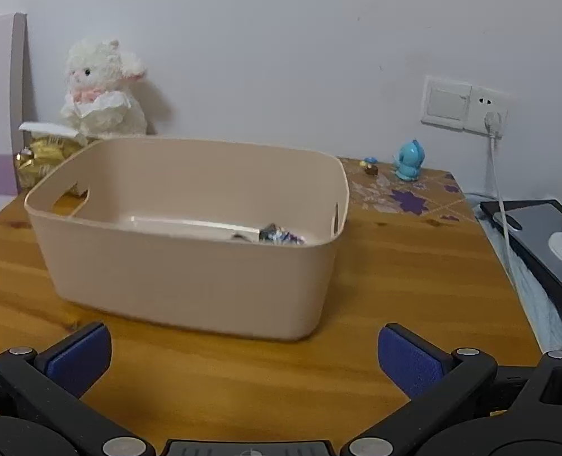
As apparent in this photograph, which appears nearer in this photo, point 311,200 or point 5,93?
point 311,200

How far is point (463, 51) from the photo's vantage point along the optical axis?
0.65m

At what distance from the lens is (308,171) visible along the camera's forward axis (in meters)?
0.48

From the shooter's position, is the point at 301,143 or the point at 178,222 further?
the point at 301,143

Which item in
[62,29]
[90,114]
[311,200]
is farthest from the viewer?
[62,29]

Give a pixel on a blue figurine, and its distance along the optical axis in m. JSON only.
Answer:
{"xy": [410, 168], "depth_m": 0.695}

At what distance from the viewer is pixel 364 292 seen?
449 mm

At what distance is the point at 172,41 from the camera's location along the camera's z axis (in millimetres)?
687

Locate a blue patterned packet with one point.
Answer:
(281, 236)

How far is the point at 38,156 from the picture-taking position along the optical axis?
58.8 centimetres

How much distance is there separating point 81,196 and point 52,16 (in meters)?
0.40

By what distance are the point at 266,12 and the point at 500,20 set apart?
422mm

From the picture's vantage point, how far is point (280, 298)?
334 mm

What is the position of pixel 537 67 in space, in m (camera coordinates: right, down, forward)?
(0.492, -0.301, 0.645)

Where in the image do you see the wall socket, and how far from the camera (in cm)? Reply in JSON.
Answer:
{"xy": [466, 104], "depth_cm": 69.8}

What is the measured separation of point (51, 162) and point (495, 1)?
0.80 meters

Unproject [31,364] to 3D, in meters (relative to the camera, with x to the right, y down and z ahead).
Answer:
(-0.058, 0.032, 0.082)

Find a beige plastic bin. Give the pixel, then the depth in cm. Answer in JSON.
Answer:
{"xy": [192, 280], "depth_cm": 32.6}

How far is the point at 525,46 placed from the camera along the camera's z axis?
628mm

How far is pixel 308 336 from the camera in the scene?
38.8cm

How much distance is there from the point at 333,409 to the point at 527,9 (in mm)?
734
